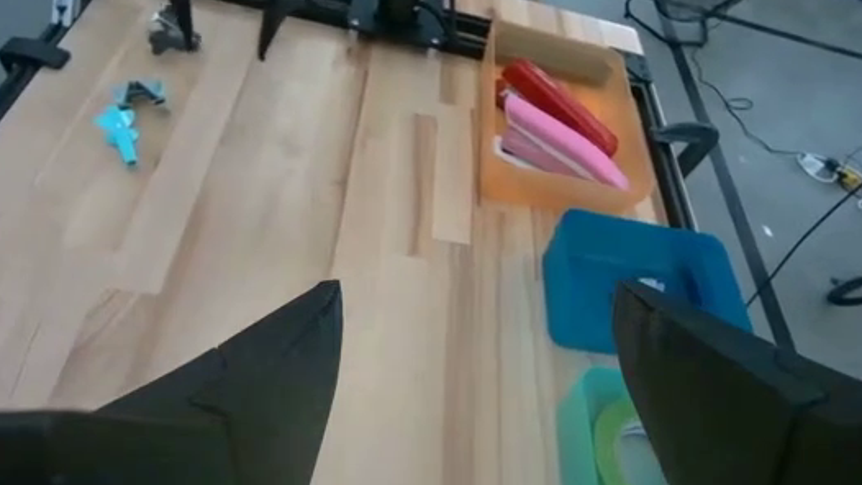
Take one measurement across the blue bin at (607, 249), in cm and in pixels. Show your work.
Real size: about 19.8 cm
Edges: (544, 286), (732, 269)
Apparent size = sqrt((732 - 544)^2 + (286 - 269)^2) = 189 px
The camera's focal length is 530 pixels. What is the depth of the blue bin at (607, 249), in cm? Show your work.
Depth = focal length * real size / apparent size = 530 * 19.8 / 189 = 55.5 cm
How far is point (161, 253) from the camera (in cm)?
46.9
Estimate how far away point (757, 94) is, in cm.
255.0
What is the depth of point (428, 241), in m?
0.55
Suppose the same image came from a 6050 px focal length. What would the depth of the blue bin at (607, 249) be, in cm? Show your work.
Depth = focal length * real size / apparent size = 6050 * 19.8 / 189 = 633.8 cm
